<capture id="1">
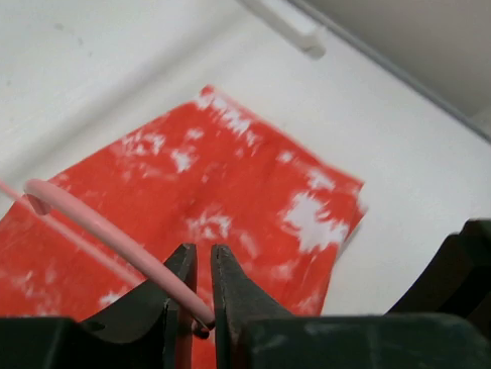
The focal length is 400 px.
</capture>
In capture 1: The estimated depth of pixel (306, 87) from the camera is 48.8 cm.
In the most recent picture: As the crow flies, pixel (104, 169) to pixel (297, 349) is 34.2 cm.
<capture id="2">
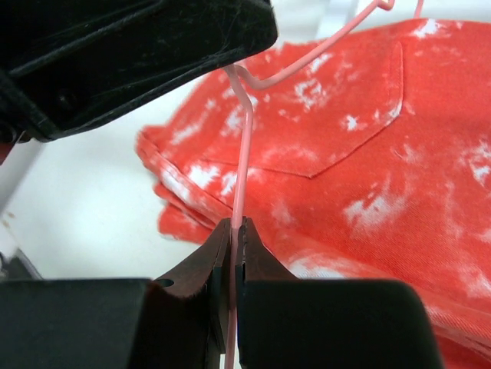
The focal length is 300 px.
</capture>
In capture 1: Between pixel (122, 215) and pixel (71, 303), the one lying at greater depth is pixel (122, 215).
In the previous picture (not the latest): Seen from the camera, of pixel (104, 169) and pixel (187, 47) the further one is pixel (187, 47).
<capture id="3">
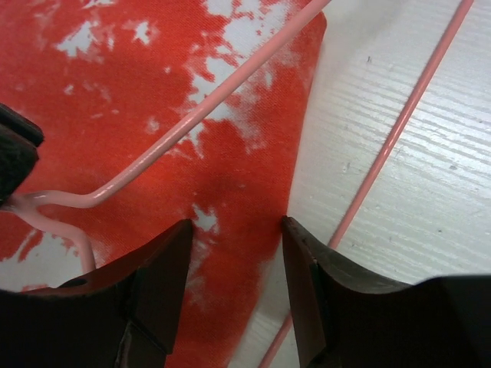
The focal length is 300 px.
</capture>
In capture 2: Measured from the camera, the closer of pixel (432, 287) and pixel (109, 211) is pixel (432, 287).
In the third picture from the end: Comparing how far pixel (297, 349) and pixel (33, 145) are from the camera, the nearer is pixel (297, 349).
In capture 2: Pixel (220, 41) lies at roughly 9.5 cm from the camera.
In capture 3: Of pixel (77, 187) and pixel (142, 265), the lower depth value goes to pixel (142, 265).
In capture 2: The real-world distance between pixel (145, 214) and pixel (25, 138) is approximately 31.7 cm.
